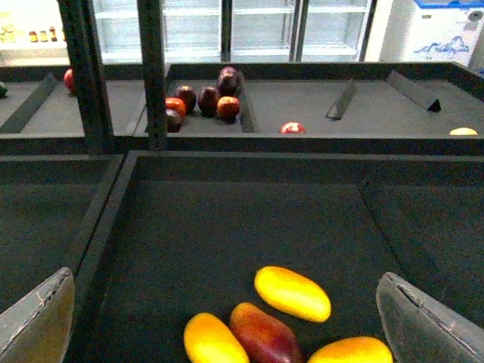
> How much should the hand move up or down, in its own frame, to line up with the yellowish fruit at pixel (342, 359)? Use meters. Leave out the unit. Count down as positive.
0.335
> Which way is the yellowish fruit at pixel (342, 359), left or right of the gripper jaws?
right
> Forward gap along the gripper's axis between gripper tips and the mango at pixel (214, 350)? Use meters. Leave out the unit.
0.246
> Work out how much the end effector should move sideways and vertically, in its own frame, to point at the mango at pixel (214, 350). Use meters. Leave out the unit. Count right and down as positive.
(0.017, 0.343)
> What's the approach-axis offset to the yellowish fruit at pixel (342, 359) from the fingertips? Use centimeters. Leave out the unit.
22.6
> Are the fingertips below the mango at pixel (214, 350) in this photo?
no
